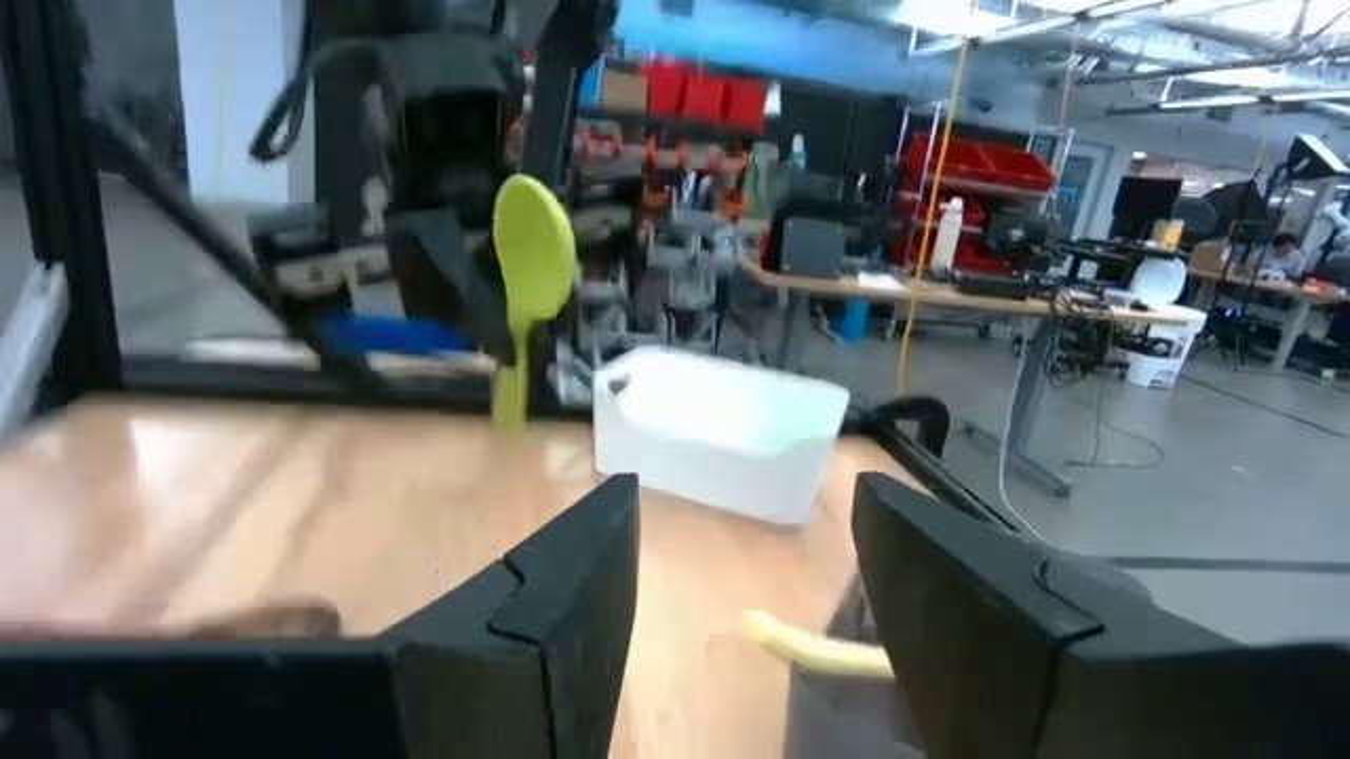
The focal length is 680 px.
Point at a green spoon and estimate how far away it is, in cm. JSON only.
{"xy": [532, 228], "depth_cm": 25.0}
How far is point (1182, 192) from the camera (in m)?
4.737
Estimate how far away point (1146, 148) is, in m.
4.969
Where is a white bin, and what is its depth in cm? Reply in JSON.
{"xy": [678, 403], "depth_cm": 63.8}
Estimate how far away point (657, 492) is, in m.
0.539
